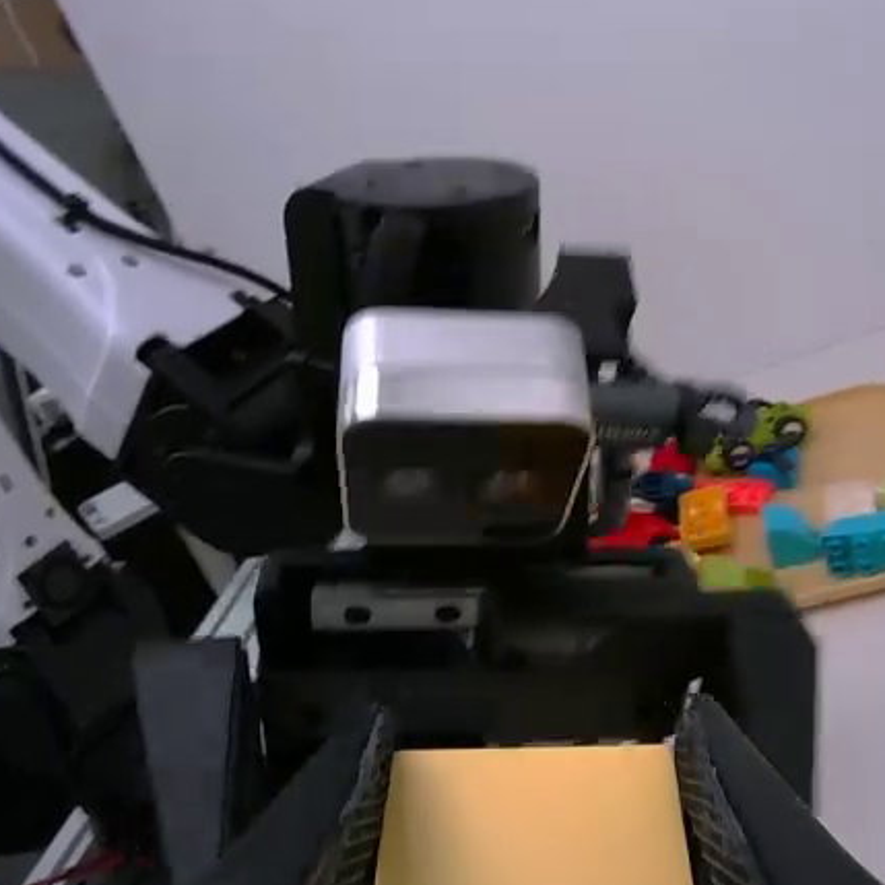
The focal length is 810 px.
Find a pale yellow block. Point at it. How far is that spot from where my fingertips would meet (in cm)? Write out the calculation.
Where the fingertips would meet: at (540, 743), depth ≈ 9.5 cm
Pale yellow block: at (520, 838), depth ≈ 8.1 cm
Forward = object depth - fingertip depth = 8.1 - 9.5 = -1.4 cm
Right of the fingertips ≈ -0.2 cm
Down from the fingertips ≈ 0.4 cm
Total distance = √(forward² + right² + down²) = √((-1.4)² + (-0.2)² + 0.4²) = 1.5 cm
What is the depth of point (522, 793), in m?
0.08
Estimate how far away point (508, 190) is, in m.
0.20
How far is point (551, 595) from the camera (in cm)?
17.8
